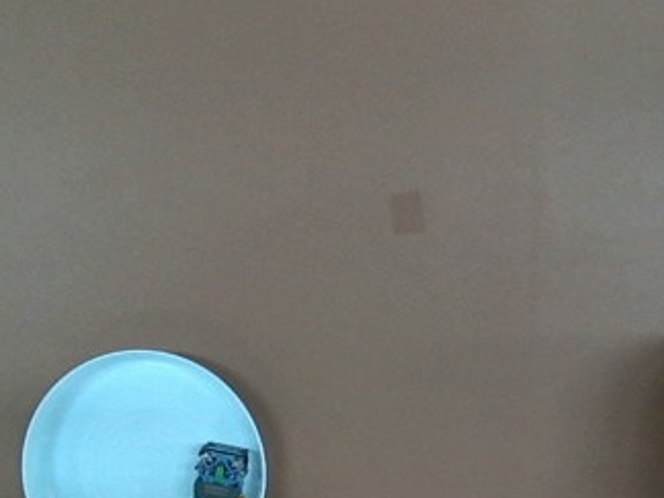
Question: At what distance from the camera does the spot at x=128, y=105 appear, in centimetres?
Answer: 61.1

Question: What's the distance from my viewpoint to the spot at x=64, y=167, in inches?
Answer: 24.1

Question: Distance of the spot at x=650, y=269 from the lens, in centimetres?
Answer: 58.1

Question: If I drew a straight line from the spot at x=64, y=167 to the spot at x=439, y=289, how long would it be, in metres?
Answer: 0.295

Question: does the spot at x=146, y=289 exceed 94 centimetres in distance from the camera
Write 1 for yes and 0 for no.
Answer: 0

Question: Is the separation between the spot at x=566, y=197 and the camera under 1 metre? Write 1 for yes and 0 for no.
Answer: 1

